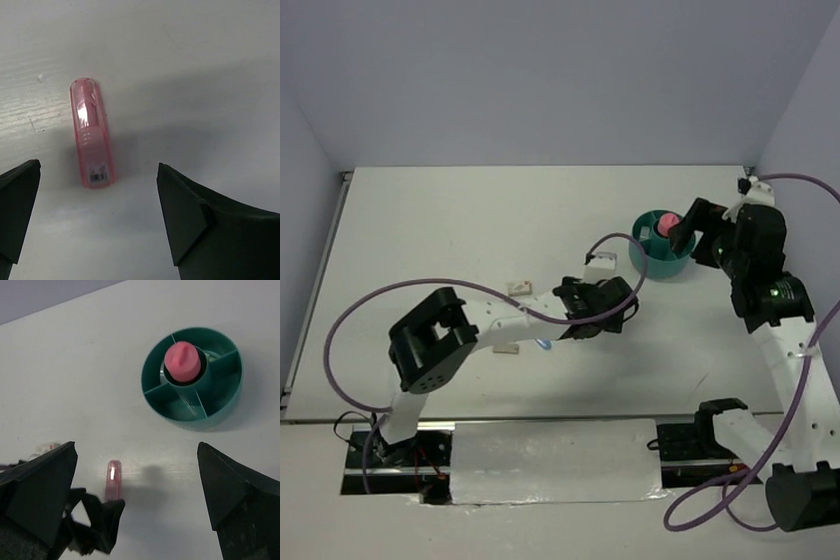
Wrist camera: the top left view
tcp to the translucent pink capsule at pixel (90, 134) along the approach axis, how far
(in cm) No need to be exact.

3 centimetres more.

